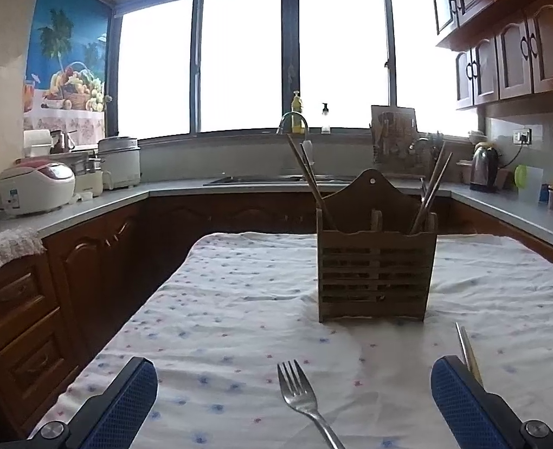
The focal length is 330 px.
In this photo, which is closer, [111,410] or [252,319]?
[111,410]

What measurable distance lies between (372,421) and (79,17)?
8.364 ft

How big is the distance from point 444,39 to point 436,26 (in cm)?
16.1

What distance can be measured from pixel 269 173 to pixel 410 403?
1896mm

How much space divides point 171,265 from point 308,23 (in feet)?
5.837

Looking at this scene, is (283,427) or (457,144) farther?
(457,144)

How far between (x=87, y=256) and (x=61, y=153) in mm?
852

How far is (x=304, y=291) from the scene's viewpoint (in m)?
0.493

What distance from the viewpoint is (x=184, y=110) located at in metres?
2.188

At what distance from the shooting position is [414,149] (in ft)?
5.583

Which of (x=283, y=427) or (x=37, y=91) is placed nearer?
(x=283, y=427)

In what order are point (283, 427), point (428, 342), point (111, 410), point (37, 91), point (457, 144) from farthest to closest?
point (457, 144) > point (37, 91) > point (428, 342) > point (283, 427) > point (111, 410)

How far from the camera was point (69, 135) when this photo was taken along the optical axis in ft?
5.811

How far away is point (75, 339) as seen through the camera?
967 mm

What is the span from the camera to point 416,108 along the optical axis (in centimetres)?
200.1

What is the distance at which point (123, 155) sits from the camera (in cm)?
174.2

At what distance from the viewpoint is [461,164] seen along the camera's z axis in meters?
1.688

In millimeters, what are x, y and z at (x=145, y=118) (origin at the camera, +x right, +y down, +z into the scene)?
(-961, -795, 2230)

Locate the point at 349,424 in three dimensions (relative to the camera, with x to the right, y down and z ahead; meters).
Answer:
(0.058, 0.161, 0.230)

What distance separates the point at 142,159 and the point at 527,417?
240.1 centimetres

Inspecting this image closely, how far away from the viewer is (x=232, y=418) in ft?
0.796

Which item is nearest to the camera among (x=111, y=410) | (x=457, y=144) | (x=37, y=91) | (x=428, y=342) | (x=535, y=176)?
(x=111, y=410)

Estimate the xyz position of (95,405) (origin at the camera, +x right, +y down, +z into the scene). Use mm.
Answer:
(-51, 47, 71)
